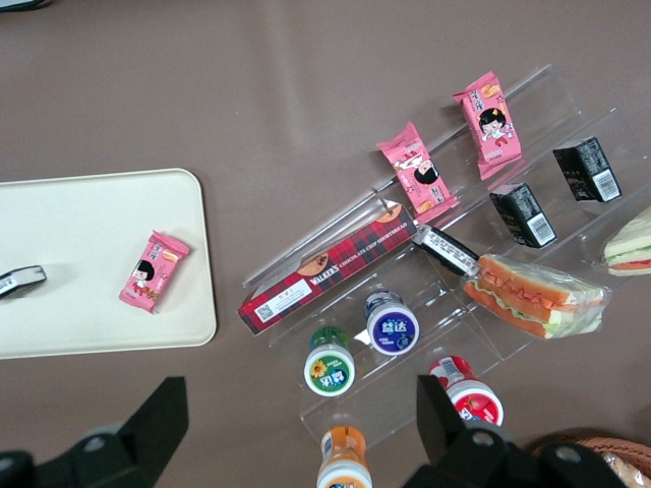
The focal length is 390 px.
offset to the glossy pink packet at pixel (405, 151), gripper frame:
104 mm to the right, 126 mm up, 365 mm forward
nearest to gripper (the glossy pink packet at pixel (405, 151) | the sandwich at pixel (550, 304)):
sandwich
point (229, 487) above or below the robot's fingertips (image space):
below
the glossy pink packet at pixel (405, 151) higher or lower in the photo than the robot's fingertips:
higher
